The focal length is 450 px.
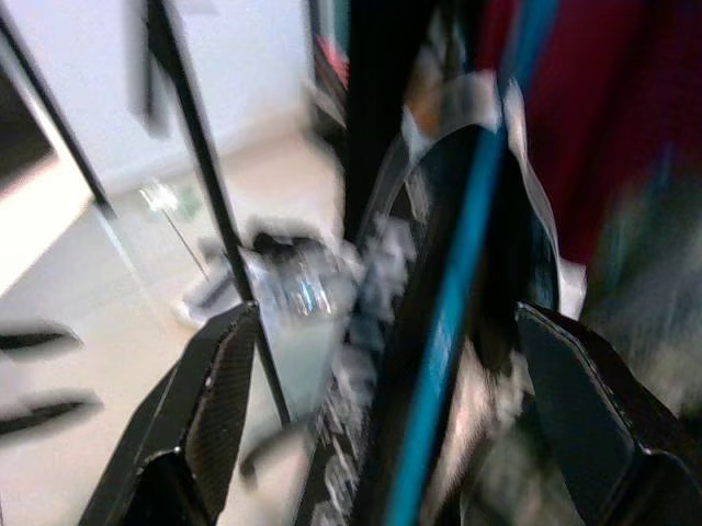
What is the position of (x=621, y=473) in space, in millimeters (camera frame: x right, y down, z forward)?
(43, 34, 71)

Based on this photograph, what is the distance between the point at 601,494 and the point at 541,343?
1.32 inches

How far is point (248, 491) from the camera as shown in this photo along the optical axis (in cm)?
79.2

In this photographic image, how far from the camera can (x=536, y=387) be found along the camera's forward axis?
0.344 ft

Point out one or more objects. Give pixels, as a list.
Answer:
- blue bar [462, 284]

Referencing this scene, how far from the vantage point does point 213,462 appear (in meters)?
0.078

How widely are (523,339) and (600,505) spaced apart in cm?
4.4

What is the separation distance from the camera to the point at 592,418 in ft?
0.256

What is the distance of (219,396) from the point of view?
82 millimetres

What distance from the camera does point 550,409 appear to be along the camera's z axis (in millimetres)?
95

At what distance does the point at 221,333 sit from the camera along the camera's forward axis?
3.69 inches

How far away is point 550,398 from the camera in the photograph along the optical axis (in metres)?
0.095

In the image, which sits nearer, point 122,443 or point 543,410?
point 122,443

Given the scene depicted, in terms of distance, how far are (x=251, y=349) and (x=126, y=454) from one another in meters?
0.040

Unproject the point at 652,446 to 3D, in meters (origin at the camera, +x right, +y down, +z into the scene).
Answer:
(0.045, 0.028, 0.067)
